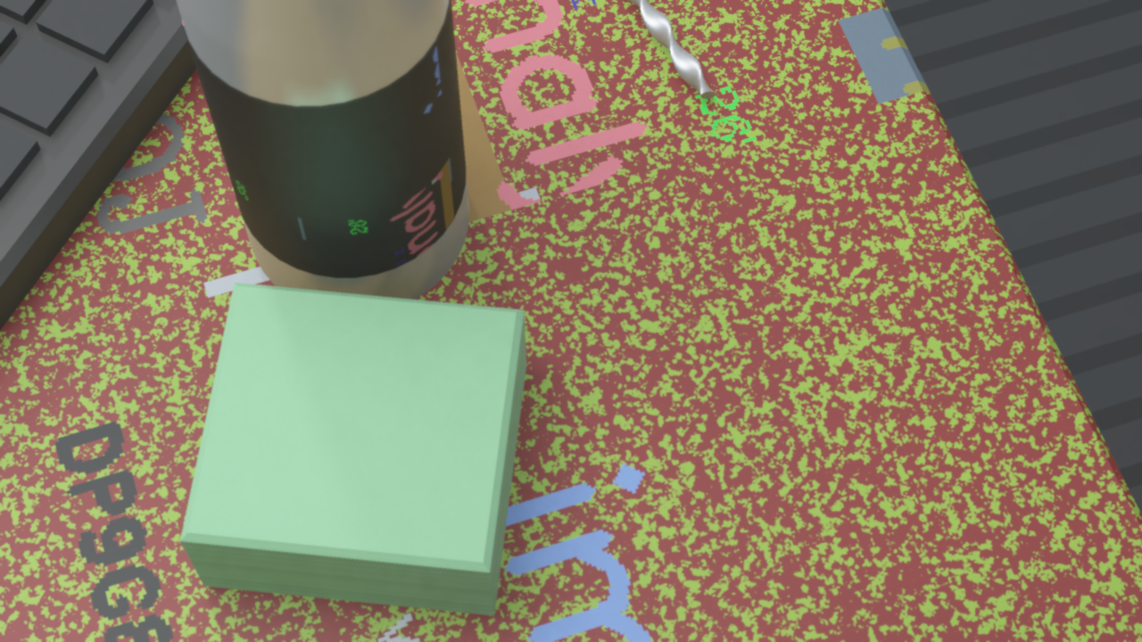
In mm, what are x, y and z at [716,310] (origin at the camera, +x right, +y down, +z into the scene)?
(28, -2, 358)

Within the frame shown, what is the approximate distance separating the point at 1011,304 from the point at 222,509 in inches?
5.98

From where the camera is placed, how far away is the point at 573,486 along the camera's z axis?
34.2cm

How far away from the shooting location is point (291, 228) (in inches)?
13.00

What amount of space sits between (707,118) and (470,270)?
0.189 feet

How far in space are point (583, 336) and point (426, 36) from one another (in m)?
0.081

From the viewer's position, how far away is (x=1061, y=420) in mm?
348

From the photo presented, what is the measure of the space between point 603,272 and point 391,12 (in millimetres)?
93

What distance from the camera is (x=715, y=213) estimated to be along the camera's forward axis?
1.204 feet

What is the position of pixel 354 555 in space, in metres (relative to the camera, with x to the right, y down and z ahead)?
(-0.035, 0.038, 0.310)

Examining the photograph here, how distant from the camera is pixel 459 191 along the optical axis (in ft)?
1.137

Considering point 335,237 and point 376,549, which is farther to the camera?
point 335,237

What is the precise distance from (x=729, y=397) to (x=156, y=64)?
0.419 ft

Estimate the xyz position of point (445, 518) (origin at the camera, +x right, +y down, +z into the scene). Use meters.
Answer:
(-0.021, 0.033, 0.312)

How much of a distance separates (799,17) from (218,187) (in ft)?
0.402

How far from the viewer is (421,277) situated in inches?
13.91

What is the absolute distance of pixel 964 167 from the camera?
37.3 centimetres

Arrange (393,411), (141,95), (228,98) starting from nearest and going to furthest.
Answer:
(228,98), (393,411), (141,95)

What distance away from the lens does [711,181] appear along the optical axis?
1.215ft

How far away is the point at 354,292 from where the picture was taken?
13.72 inches

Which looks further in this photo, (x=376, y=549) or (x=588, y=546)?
(x=588, y=546)

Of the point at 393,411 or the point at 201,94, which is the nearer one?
the point at 393,411

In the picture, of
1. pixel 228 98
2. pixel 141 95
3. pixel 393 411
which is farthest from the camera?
pixel 141 95
